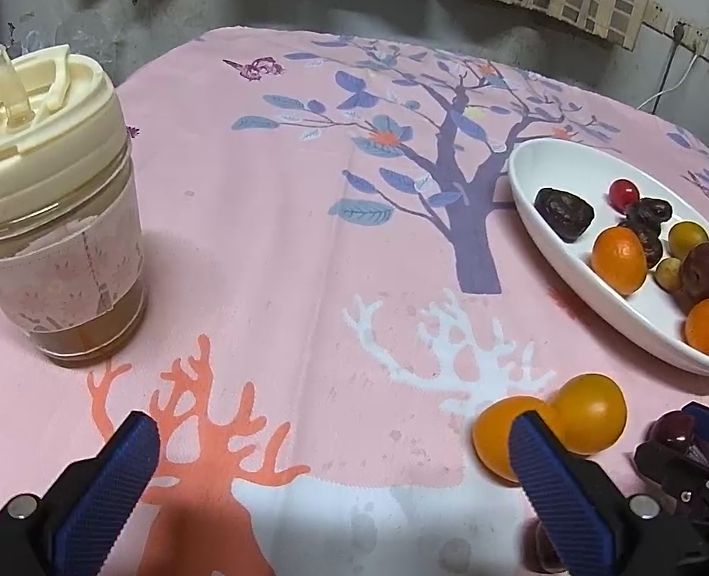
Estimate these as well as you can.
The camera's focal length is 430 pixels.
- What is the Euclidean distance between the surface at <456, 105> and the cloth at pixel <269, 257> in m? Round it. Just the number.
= 0.30
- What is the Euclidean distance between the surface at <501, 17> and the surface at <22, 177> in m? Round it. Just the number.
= 1.11
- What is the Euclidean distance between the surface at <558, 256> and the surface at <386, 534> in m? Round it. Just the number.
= 0.17
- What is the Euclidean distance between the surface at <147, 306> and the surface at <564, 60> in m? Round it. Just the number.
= 1.16
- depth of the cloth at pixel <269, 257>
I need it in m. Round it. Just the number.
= 0.22
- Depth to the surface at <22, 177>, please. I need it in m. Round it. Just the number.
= 0.09
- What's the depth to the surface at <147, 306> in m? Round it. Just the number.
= 0.19
